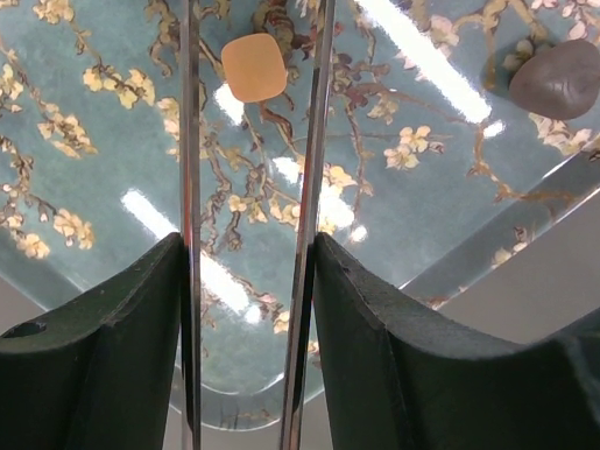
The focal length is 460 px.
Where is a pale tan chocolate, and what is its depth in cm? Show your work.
Location: (253, 58)
Opposite edges: (245, 36), (262, 99)
Size in pixels = sqrt((262 - 245)**2 + (99 - 36)**2) = 65 px
Physical size ~ 2.7 cm
Depth = focal length * physical size / size in pixels = 460 * 2.7 / 65 = 19.1 cm
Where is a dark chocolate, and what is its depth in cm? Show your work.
Location: (558, 84)
Opposite edges: (543, 51), (576, 116)
Size in pixels = sqrt((576 - 543)**2 + (116 - 51)**2) = 73 px
Physical size ~ 2.9 cm
Depth = focal length * physical size / size in pixels = 460 * 2.9 / 73 = 18.3 cm
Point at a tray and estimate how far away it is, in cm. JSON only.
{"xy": [33, 11], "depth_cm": 20.8}
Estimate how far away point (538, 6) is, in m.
0.185
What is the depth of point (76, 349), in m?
0.060
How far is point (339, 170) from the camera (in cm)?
21.8
